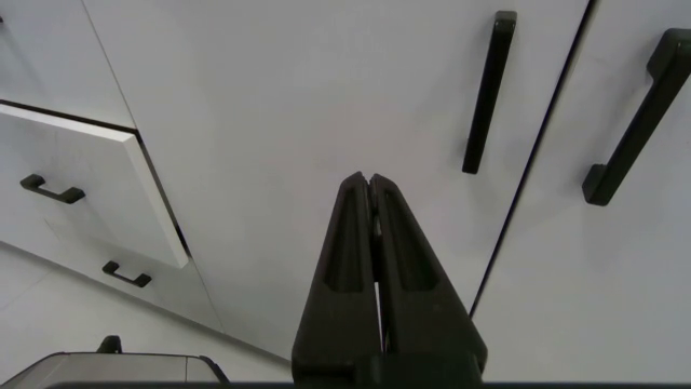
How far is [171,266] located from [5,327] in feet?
1.924

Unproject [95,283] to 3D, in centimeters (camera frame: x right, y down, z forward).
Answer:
(-63.0, 21.4, 87.7)

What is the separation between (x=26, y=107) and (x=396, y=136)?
0.508 meters

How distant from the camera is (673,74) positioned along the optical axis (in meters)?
0.169

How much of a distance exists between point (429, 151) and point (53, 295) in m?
1.026

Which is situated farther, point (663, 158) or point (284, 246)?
point (284, 246)

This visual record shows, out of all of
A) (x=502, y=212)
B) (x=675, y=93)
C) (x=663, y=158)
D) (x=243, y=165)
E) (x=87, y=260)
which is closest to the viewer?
(x=675, y=93)

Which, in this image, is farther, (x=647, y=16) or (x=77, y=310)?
(x=77, y=310)

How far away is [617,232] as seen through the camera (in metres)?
0.255

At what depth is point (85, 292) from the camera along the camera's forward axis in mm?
861

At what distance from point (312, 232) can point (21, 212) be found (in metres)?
0.666

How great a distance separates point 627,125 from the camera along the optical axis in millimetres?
211

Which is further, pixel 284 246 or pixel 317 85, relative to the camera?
pixel 284 246

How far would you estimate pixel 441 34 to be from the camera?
0.724 ft

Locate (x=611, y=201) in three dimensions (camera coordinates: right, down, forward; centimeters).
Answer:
(18.5, 0.2, 24.2)

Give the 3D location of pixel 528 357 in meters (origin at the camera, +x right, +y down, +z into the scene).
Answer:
(0.197, 0.171, 0.378)

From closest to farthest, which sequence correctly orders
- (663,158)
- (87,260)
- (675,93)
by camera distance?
(675,93) → (663,158) → (87,260)

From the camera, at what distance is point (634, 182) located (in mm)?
229

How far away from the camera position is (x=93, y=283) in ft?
2.880

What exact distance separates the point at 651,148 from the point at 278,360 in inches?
27.64

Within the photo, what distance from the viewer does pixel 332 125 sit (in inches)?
11.49

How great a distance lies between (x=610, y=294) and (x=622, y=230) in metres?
0.071

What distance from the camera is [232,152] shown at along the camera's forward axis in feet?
1.166
